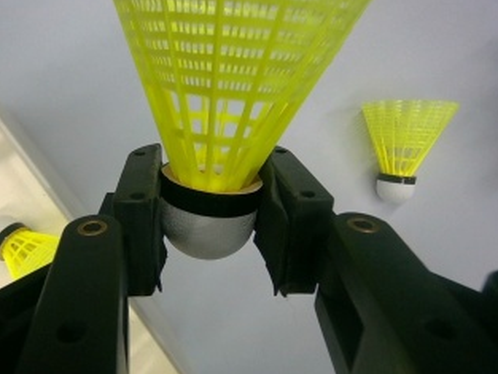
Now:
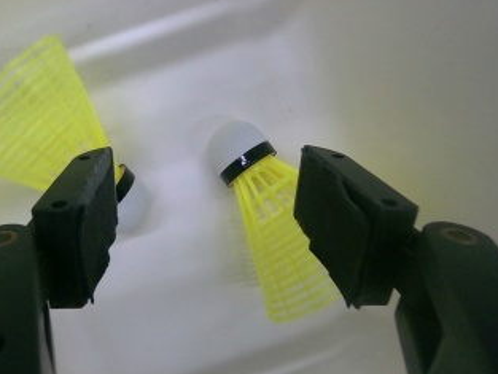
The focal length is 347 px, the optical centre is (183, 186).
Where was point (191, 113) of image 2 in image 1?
out of view
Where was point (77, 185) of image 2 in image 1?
on the gripper
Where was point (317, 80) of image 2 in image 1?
[60, 167]
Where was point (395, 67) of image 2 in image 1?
[109, 143]
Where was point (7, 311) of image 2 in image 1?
on the gripper
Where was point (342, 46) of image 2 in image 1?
[70, 141]
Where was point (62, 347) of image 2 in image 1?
out of view
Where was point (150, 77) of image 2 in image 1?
out of view
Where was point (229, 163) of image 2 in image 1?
out of view
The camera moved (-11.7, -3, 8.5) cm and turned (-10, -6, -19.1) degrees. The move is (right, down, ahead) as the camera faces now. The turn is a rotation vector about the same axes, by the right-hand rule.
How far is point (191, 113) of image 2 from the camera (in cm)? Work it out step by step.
In image 1: out of view, so can't triangulate
Depth by eye ≈ 17.0 cm
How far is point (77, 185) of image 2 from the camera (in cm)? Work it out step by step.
In image 1: it moves with the camera, so can't triangulate
Depth by eye ≈ 8.5 cm
